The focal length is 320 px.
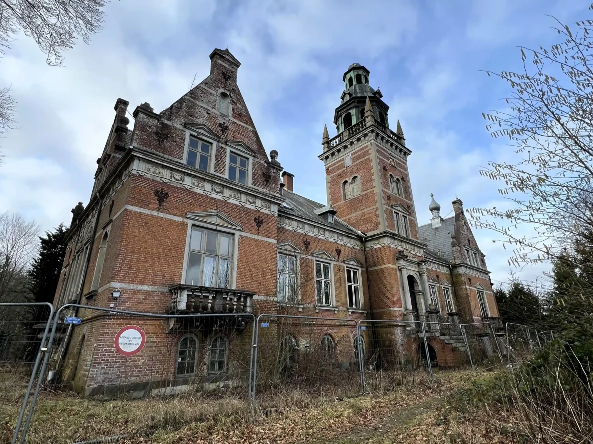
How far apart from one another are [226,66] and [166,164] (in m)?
7.13

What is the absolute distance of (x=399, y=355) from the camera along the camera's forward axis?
56.3ft

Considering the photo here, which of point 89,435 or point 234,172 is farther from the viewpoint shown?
point 234,172

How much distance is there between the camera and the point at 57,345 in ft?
42.9

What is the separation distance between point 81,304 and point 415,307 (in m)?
19.2

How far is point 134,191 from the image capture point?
445 inches

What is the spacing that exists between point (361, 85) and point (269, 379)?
86.6 ft

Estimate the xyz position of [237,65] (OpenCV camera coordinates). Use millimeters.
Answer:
(-3083, -8231, 16748)

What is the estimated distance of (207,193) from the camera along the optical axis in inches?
521

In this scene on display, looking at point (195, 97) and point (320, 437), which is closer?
point (320, 437)

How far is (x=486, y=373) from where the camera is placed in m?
12.8

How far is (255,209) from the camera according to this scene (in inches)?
580

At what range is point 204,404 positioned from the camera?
23.3 ft

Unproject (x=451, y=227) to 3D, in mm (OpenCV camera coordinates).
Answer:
(16092, 536, 33149)

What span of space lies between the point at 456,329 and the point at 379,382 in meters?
12.8

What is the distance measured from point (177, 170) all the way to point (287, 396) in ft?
29.8

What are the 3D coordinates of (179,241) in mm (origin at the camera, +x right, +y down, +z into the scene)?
(-4367, 730, 11869)

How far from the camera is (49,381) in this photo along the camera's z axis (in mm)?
11108

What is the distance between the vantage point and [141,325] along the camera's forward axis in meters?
10.2

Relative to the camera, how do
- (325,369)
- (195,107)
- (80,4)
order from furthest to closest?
(195,107) → (325,369) → (80,4)

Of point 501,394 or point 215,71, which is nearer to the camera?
point 501,394

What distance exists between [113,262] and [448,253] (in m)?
28.9

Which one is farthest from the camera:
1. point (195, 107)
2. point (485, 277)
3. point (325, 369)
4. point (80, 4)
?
point (485, 277)
